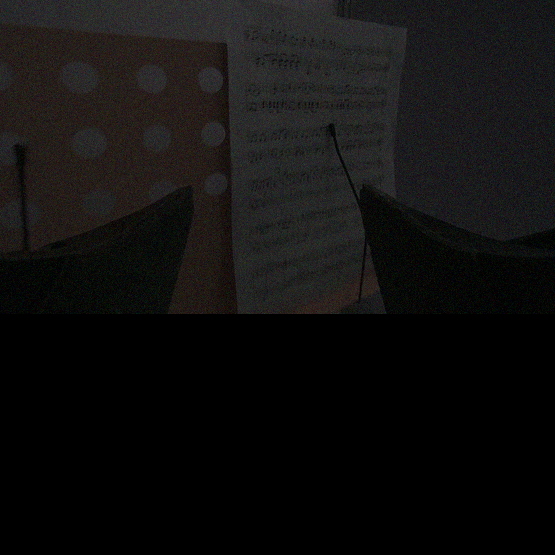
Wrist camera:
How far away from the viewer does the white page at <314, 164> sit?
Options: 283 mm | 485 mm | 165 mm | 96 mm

283 mm

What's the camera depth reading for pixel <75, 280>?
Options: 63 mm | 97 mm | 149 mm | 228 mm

63 mm

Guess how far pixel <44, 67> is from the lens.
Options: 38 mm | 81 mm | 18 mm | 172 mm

172 mm

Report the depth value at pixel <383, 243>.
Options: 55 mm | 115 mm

115 mm

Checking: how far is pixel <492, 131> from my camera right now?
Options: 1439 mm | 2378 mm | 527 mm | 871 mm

527 mm

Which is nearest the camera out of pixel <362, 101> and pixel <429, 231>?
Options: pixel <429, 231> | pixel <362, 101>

pixel <429, 231>

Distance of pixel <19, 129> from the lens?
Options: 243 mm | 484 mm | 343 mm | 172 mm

172 mm

